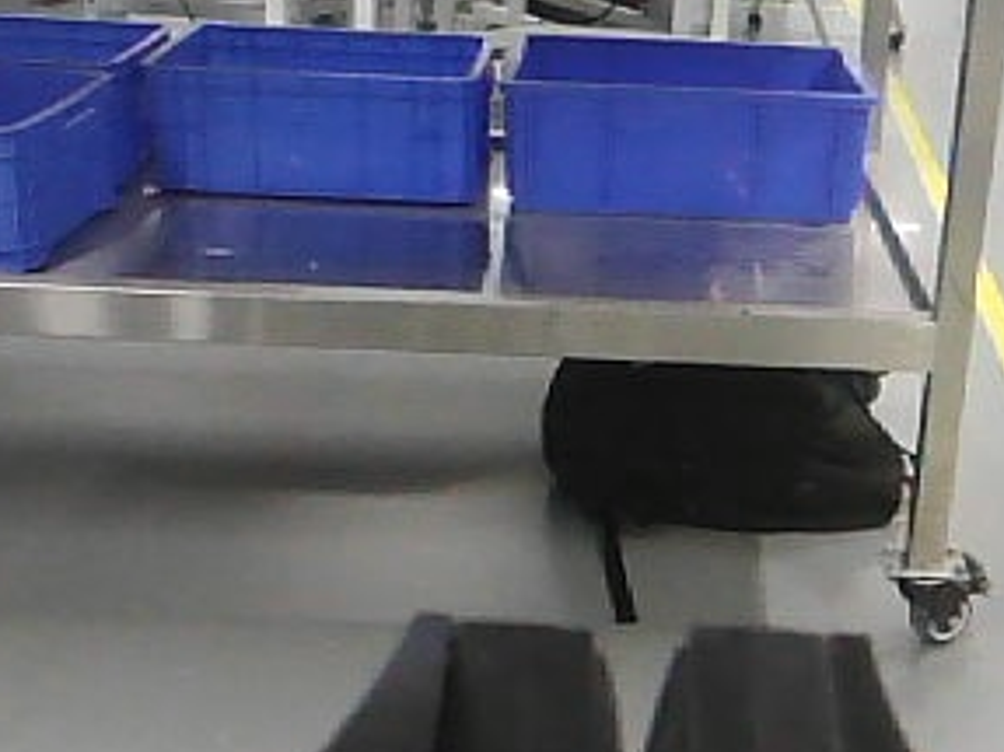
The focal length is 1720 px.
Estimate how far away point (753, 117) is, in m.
2.08
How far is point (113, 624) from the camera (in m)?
1.87
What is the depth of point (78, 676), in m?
1.77
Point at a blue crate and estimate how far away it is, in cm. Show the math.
Location: (264, 110)
Opposite edges: (147, 106), (489, 121)
Span in pixels = sqrt((489 - 147)^2 + (121 - 106)^2) = 342 px
Physical span: about 41.9 cm
Depth = focal length * physical span / span in pixels = 1720 * 41.9 / 342 = 210.7 cm
